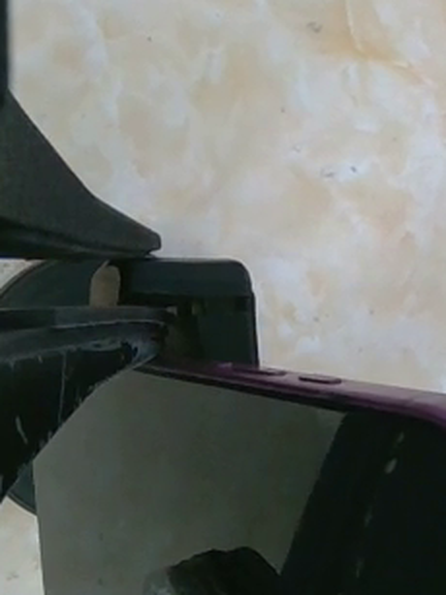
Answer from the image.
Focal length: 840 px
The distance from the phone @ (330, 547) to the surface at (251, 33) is 30 centimeters.
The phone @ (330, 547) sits 10 centimeters from the camera.
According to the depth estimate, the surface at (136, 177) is 35 centimeters from the camera.
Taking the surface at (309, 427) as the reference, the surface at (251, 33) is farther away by 26 centimeters.
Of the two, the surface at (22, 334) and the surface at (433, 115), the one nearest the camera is the surface at (22, 334).
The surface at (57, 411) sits 10 centimeters from the camera.
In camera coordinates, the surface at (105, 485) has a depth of 17 centimeters.
